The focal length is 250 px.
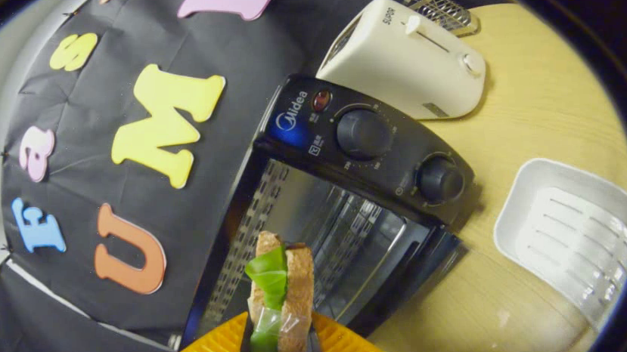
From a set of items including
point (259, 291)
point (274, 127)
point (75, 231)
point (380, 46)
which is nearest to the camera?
point (259, 291)

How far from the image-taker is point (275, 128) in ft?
0.482

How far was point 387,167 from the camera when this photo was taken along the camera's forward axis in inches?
6.46

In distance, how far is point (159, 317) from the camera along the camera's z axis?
23.97 inches

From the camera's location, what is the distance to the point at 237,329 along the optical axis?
0.318 feet

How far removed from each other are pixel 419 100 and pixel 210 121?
1.709 feet

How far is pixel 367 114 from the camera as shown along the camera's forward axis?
0.494 feet

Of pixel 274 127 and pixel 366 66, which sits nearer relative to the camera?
pixel 274 127

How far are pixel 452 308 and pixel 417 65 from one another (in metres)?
0.256

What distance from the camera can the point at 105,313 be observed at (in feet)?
1.805

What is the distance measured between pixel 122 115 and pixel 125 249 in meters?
0.494

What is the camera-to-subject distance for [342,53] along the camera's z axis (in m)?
0.247

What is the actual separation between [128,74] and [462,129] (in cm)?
84.6

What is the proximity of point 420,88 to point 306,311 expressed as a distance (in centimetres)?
26.1

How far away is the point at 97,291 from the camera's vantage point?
54.5cm

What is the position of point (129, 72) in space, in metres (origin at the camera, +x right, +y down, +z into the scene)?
(-0.536, -0.415, 0.540)

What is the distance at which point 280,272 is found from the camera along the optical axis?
116 mm

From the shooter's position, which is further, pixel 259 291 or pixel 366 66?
pixel 366 66

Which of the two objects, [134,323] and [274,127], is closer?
[274,127]

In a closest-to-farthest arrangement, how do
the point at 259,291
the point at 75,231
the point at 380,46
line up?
1. the point at 259,291
2. the point at 380,46
3. the point at 75,231

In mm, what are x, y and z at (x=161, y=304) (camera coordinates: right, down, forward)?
(-517, 491, 608)

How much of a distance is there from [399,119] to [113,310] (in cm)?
109.9

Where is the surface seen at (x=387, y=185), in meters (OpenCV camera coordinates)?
(0.052, 0.006, 0.167)
